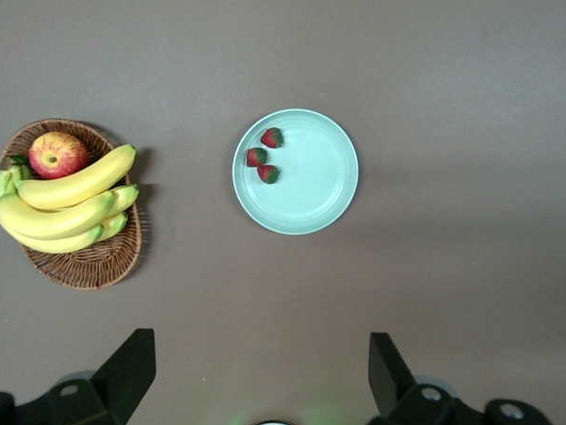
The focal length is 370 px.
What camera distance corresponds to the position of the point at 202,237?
2.054 ft

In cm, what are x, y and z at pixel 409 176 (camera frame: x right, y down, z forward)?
(20.9, -5.9, 60.2)

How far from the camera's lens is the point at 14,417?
98 millimetres

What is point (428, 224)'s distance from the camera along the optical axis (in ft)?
2.028

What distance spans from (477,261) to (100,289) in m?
0.669

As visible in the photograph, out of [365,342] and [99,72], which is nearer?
[99,72]

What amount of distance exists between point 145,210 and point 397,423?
1.944 feet

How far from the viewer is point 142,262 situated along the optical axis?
637mm

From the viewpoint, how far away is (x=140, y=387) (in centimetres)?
13.7

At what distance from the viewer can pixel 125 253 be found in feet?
2.008

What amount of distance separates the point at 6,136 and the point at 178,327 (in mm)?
427

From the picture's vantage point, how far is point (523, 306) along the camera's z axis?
2.130ft

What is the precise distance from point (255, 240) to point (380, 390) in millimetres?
500

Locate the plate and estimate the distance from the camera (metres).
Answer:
[312, 187], 0.601 metres

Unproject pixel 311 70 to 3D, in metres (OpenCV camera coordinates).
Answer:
(0.044, -0.221, 0.568)

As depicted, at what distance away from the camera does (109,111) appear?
581 millimetres

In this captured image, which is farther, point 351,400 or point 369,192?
point 351,400
